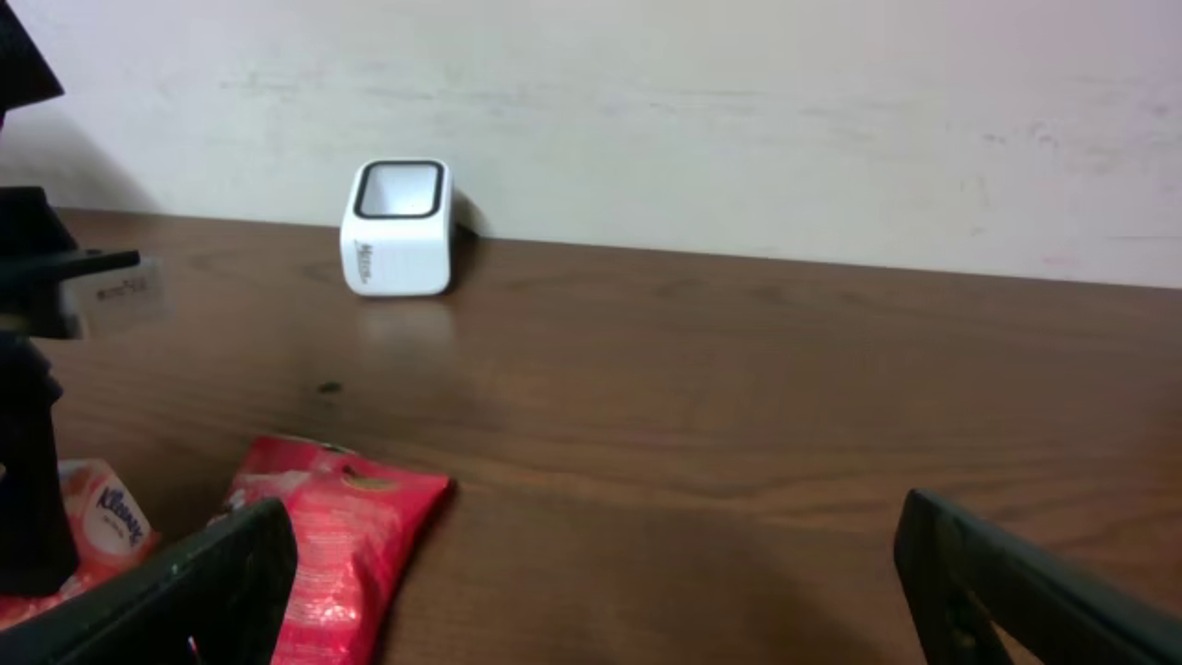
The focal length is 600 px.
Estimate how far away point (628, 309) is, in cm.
49.6
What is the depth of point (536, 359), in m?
0.431
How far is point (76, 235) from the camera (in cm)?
60.6
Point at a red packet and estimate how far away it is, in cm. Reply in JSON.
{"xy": [359, 501], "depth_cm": 27.1}
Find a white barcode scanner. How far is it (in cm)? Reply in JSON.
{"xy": [396, 228], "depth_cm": 47.9}
